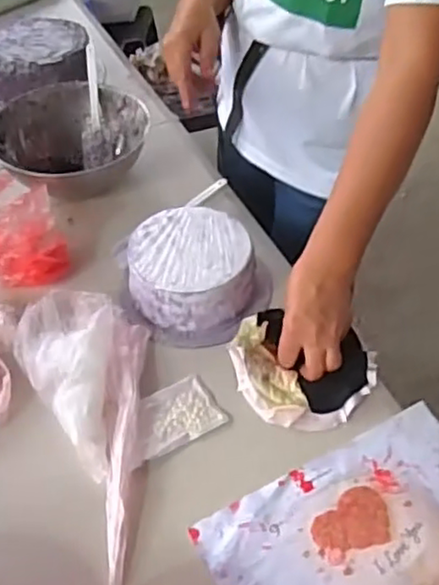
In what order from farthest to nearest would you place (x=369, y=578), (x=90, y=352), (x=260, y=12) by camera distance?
1. (x=260, y=12)
2. (x=90, y=352)
3. (x=369, y=578)

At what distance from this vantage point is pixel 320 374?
724 mm

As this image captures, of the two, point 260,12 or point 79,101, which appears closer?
point 260,12

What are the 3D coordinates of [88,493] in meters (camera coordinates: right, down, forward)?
(-0.130, 0.199, 0.654)

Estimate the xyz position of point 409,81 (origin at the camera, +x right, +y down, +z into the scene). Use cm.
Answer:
(19.2, -21.2, 66.5)

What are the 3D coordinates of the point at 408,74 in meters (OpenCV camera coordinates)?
(0.190, -0.218, 0.662)

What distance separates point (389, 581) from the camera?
60.7 cm

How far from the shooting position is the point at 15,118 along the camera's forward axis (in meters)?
0.986

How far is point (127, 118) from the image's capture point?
3.306ft

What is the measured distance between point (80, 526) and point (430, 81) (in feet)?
1.850

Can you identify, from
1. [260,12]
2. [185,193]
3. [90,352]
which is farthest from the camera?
[185,193]

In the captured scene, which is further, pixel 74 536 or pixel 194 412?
pixel 194 412

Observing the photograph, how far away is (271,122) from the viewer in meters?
0.885

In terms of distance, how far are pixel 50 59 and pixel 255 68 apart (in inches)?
16.64

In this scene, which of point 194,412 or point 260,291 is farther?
point 260,291

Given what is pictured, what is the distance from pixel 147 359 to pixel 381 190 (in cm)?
32.6

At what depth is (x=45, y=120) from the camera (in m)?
1.003

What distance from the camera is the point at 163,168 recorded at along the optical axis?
3.381 feet

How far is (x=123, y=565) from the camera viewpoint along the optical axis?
24.06 inches

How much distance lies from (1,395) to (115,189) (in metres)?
0.395

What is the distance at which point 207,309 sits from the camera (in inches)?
30.09

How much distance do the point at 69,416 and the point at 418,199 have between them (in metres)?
1.575

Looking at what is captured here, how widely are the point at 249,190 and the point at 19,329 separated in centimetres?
42.9
